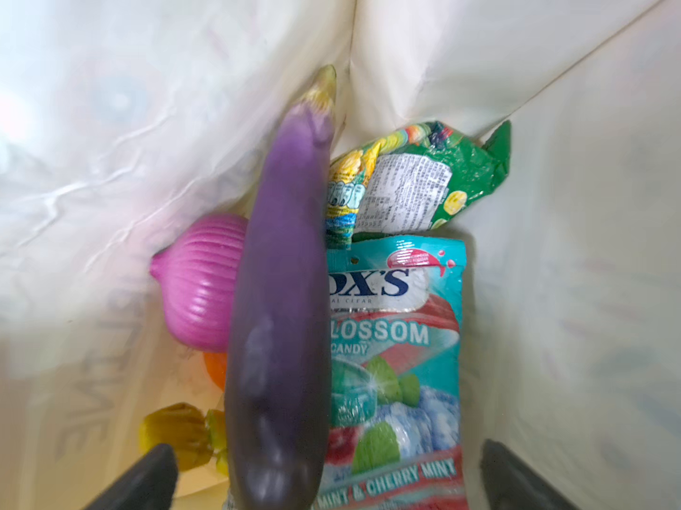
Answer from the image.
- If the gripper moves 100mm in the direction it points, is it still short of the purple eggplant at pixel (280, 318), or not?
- No.
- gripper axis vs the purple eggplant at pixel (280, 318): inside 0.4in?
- No.
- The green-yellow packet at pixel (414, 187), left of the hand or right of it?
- Hmm, right.
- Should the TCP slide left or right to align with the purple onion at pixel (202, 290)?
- Left, no doubt.
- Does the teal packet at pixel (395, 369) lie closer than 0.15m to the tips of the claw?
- Yes.
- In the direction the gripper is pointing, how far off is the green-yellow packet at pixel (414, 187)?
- 11.8cm or so.
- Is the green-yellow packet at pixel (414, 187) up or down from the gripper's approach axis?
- Shift up.
